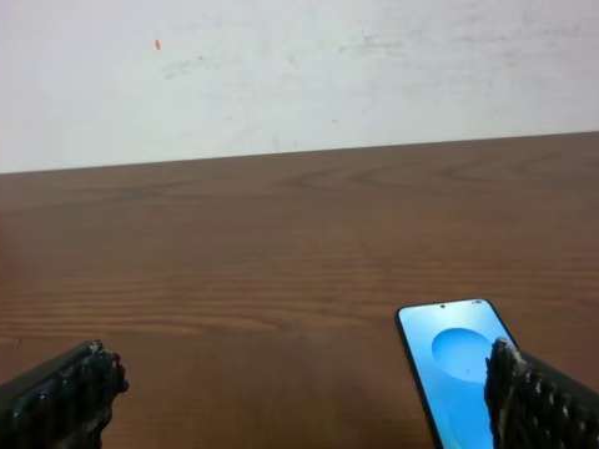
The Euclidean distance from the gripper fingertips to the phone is 22.6 cm.
